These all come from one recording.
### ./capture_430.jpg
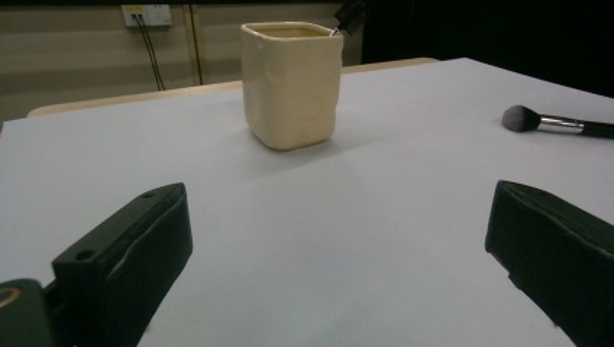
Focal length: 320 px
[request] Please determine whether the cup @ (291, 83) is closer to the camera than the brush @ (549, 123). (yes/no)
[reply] yes
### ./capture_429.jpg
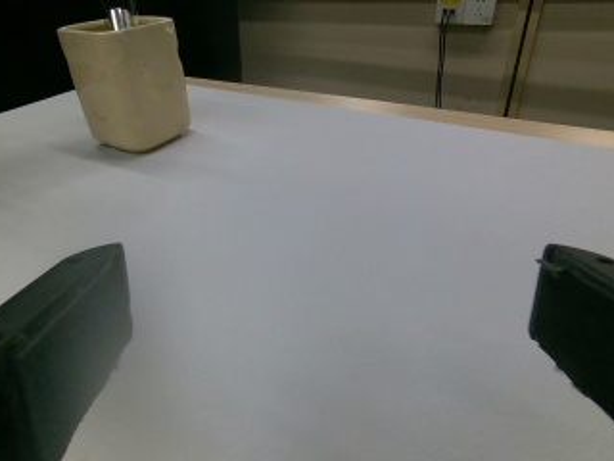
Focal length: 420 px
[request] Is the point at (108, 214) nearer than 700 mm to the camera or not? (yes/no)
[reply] yes
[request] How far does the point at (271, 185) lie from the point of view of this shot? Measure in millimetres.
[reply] In camera coordinates, the point at (271, 185) has a depth of 327 mm.
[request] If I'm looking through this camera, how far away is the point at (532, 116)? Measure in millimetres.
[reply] The range from the camera to the point at (532, 116) is 1379 mm.
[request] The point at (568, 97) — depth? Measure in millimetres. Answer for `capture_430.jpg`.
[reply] As far as I can tell, the point at (568, 97) is 502 mm from the camera.
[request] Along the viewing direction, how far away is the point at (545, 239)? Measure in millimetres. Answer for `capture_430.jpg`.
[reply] Seen from the camera, the point at (545, 239) lies at a depth of 71 mm.
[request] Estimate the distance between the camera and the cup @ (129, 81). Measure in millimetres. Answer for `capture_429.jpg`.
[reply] The cup @ (129, 81) appears at a camera distance of 351 mm.
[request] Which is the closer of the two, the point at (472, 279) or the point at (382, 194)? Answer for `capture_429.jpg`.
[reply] From the camera's viewpoint, the closer of the point at (472, 279) and the point at (382, 194) is the point at (472, 279).
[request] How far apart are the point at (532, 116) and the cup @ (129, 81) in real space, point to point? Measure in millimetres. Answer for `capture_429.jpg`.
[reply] A string stretched from the point at (532, 116) to the cup @ (129, 81) would measure 1379 mm.
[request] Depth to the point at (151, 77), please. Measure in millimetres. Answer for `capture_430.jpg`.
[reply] From the lens, the point at (151, 77) is about 1356 mm away.
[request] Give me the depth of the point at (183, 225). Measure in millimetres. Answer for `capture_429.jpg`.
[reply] The z-distance from the camera to the point at (183, 225) is 284 mm.
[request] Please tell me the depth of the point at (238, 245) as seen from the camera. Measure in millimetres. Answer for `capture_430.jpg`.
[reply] The camera sees the point at (238, 245) at a depth of 216 mm.
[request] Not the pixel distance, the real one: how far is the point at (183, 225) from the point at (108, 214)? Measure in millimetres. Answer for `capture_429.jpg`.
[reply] Taking depth into account, the point at (183, 225) and the point at (108, 214) are 64 mm apart.
